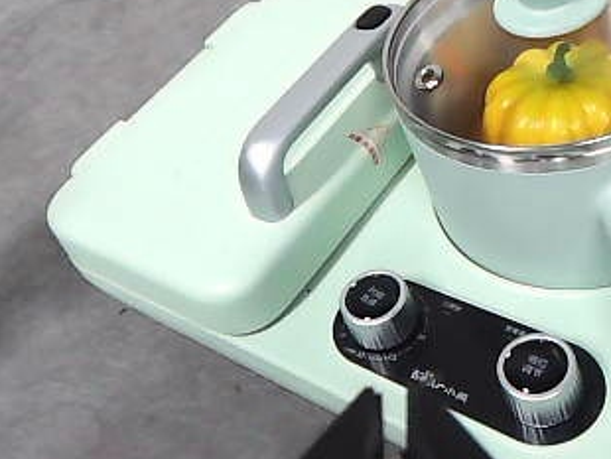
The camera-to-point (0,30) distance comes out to 86.8 centimetres.
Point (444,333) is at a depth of 40.2 centimetres.
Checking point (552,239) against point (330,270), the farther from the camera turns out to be point (330,270).
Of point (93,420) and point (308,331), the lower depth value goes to point (308,331).
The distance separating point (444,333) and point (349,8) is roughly 22.7 centimetres.
